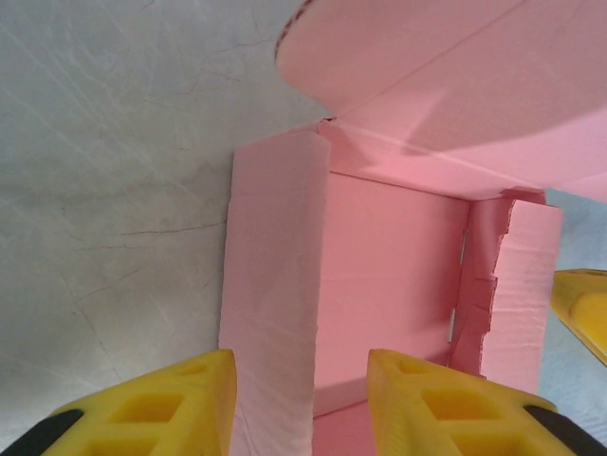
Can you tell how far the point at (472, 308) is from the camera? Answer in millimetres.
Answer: 182
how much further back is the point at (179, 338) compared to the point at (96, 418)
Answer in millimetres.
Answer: 54
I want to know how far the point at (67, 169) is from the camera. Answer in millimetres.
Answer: 92
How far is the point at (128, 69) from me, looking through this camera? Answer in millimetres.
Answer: 98
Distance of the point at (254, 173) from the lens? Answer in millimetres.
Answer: 103
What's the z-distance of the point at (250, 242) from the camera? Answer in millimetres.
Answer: 104
